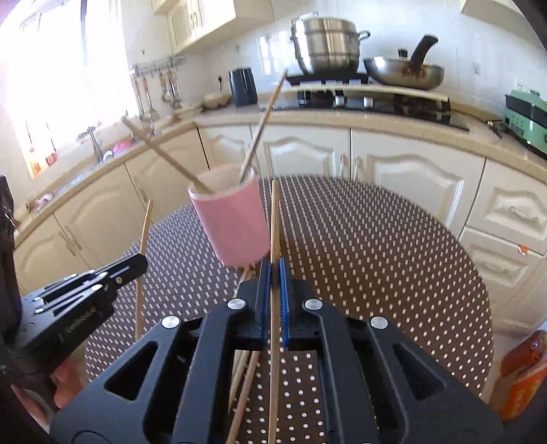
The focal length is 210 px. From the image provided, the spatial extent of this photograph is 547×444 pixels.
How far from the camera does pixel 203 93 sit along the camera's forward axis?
1.489 meters

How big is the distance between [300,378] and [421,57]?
2.318ft

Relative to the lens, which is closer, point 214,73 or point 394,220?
point 394,220

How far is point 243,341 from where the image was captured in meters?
0.064

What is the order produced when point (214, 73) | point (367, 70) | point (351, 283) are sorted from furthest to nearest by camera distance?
point (214, 73) → point (367, 70) → point (351, 283)

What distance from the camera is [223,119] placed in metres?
0.854

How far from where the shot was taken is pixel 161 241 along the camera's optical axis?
337 mm

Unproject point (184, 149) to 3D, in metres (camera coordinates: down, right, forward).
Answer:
(-0.316, -0.472, 0.993)

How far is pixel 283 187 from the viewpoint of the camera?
0.420m

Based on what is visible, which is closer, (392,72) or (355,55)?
(392,72)

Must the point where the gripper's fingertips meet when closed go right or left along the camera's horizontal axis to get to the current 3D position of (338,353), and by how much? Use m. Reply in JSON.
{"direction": "right", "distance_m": 0.018}

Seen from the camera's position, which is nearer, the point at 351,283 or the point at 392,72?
the point at 351,283

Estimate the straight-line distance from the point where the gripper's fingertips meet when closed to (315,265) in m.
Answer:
0.136

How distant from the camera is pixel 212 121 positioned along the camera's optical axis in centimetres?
91.2

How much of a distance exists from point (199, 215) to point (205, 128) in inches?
35.07

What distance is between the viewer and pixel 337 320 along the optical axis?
0.068 m

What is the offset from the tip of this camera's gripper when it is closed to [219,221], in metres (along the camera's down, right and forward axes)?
(-0.024, -0.062, 0.097)

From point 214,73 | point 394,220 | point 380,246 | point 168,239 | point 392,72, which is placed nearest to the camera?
point 380,246

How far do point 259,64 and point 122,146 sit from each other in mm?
1029

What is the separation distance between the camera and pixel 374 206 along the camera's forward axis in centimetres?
32.5

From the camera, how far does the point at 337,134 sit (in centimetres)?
58.1

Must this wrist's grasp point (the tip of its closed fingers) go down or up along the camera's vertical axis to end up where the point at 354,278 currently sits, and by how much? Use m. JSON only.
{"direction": "down", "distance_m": 0.043}

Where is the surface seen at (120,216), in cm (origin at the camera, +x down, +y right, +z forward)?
(3.0, -72.7, 80.2)

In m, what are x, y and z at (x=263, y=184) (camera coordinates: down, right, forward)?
(-0.054, -0.026, 0.443)

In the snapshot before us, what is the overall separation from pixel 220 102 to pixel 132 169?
34.26 inches

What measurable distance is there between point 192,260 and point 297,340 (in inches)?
10.30

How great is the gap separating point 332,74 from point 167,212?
1005 millimetres
